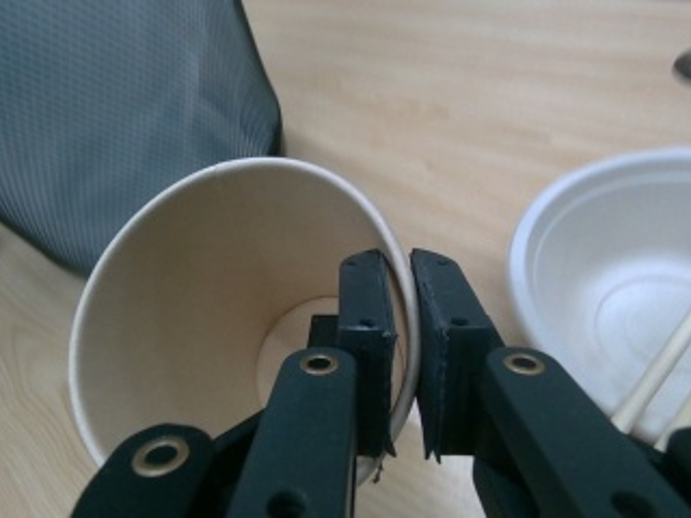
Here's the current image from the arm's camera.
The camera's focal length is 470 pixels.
Operator: How far is the paper cup at pixel <225, 314> from where the picture was taken?
Robot: Along the camera's viewing axis, the paper cup at pixel <225, 314> is 18.2 centimeters out.
Operator: How far is the spot at pixel <502, 268> from where the picture was taken?
Robot: Along the camera's viewing axis, the spot at pixel <502, 268> is 23.8 centimeters out.
Operator: How far is the spot at pixel <441, 367> from where the picture was taken?
Robot: Along the camera's viewing axis, the spot at pixel <441, 367> is 7.8 centimeters out.
Operator: How far is the spot at pixel <471, 380> from where the picture was taken?
Robot: Along the camera's viewing axis, the spot at pixel <471, 380> is 7.7 centimeters out.
Operator: How far is the spot at pixel <191, 156> from where the picture was taken?
Robot: Along the camera's viewing axis, the spot at pixel <191, 156> is 27.0 centimeters out.
Operator: How far is the spot at pixel <549, 460> from where the picture was taken?
Robot: Along the camera's viewing axis, the spot at pixel <549, 460> is 5.1 centimeters out.
